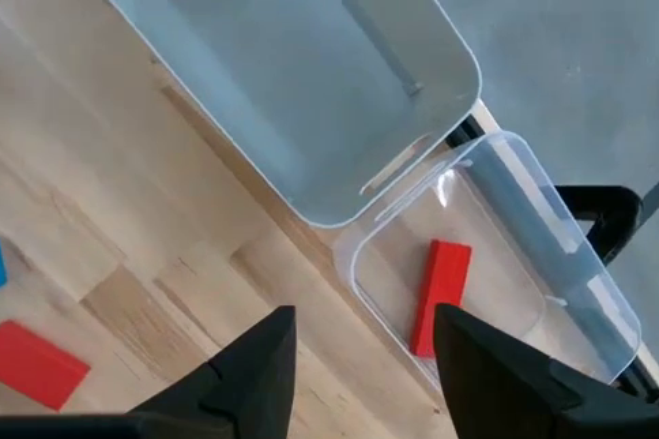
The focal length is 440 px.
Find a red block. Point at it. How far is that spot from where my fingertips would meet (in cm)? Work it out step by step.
Where the fingertips would meet: at (372, 322), depth ≈ 10.9 cm
Red block: at (15, 359), depth ≈ 27.9 cm
Forward = object depth − fingertip depth = 27.9 − 10.9 = 17.0 cm
Right of the fingertips ≈ -21.1 cm
Down from the fingertips ≈ 5.3 cm
Distance = √(forward² + right² + down²) = √(17.0² + (-21.1)² + 5.3²) = 27.6 cm
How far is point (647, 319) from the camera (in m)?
1.55
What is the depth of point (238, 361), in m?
0.07
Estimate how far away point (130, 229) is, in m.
0.29
